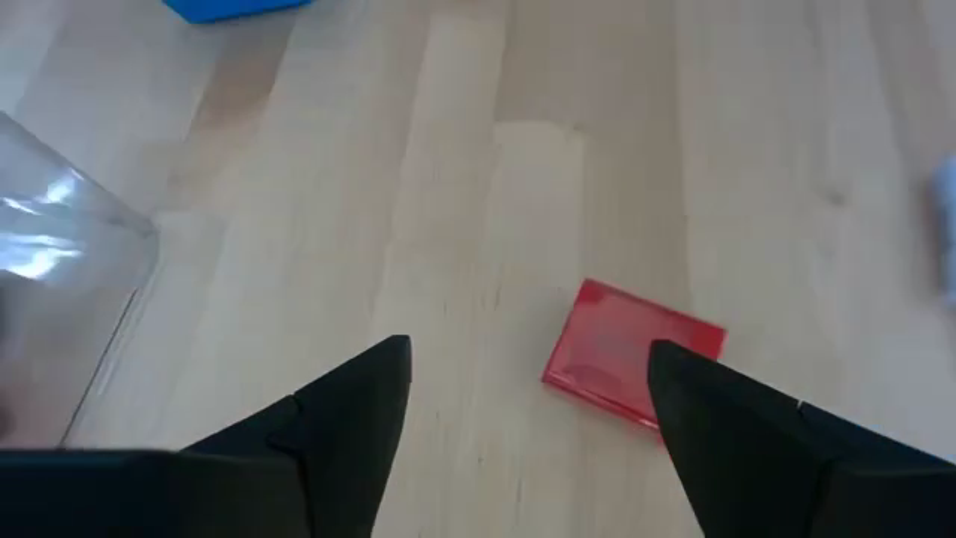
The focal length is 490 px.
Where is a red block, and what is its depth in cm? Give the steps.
Position in the image: (632, 356)
Endpoints: (612, 413), (656, 303)
Span in the image = sqrt((656 - 612)^2 + (413 - 303)^2) = 118 px
Actual span: about 4.4 cm
Distance = focal length * actual span / span in the image = 490 * 4.4 / 118 = 18.3 cm
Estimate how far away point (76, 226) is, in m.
0.278
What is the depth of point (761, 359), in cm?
19.3
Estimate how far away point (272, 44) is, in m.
0.310
